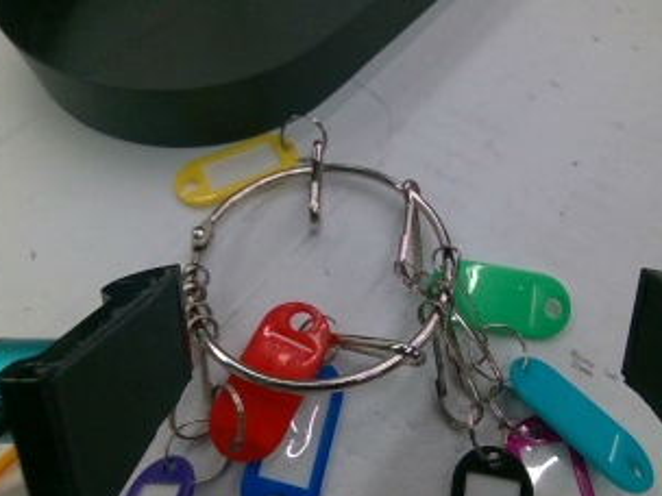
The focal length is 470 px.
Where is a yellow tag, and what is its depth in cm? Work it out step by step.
Position in the image: (197, 190)
Edges: (176, 193), (296, 146)
Span in pixels = √((296 - 176)² + (193 - 146)²) = 129 px
Real span ≈ 4.9 cm
Depth = focal length × real span / span in pixels = 470 × 4.9 / 129 = 17.9 cm
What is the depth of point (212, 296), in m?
0.16
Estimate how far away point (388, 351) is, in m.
0.14
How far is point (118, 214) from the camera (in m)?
0.17
